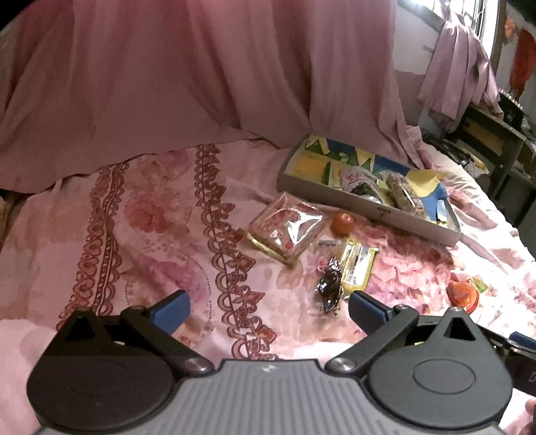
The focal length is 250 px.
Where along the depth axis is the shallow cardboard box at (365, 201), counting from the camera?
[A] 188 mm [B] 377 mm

B

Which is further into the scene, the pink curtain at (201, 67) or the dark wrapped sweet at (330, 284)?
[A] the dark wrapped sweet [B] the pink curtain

B

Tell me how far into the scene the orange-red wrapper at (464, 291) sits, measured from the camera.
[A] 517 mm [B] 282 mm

B

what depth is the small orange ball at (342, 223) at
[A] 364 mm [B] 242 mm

A

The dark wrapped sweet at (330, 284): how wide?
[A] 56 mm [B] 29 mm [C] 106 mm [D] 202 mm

B

